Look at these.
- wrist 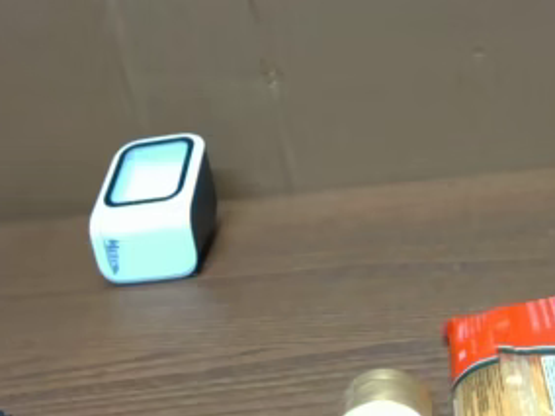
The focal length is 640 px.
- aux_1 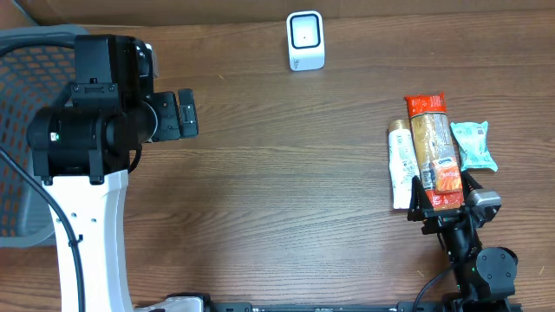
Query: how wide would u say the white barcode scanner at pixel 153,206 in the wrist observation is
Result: Somewhere near 10.8 centimeters.
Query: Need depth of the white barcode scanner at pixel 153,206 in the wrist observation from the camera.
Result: Around 52.9 centimeters.
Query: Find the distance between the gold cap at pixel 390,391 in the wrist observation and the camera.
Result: About 29.9 centimeters from the camera.
